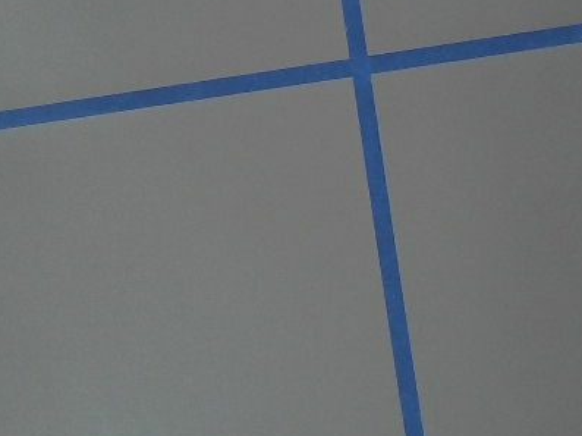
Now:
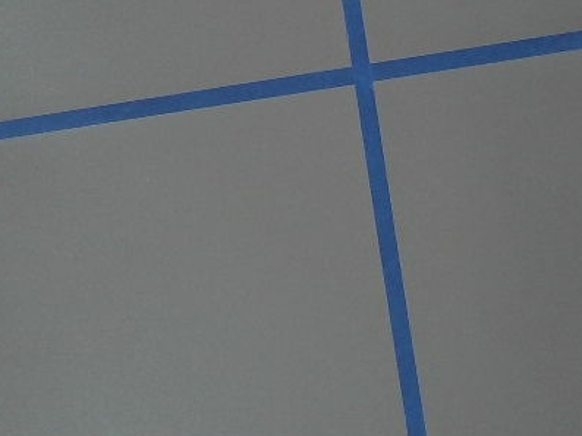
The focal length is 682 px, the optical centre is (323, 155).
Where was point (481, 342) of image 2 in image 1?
[479, 337]
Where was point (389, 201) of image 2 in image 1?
[386, 195]
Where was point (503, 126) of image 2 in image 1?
[502, 120]
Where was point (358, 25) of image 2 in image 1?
[356, 17]
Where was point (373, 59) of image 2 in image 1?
[370, 51]
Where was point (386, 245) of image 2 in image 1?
[383, 239]
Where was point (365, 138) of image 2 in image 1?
[363, 131]
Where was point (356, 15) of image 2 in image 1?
[355, 7]
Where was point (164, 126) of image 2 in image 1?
[160, 118]
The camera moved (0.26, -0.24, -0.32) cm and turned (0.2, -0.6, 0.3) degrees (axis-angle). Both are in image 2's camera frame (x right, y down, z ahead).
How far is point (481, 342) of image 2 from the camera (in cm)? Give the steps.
Match in image 1: (479, 337)
Lens distortion: small
With the camera's turn undone = (479, 337) rotated by (-0.2, 0.6, -0.3) degrees = (488, 339)
Disparity in x = 488 - 481 = 7 px, too small to triangulate
Depth by eye: about 36.5 cm
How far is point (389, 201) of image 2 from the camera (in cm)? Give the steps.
Match in image 1: (386, 195)
Lens distortion: small
With the camera's turn undone = (386, 195) rotated by (-0.2, 0.6, -0.3) degrees = (393, 197)
Disparity in x = 393 - 389 = 4 px, too small to triangulate
Depth by eye: about 36.8 cm
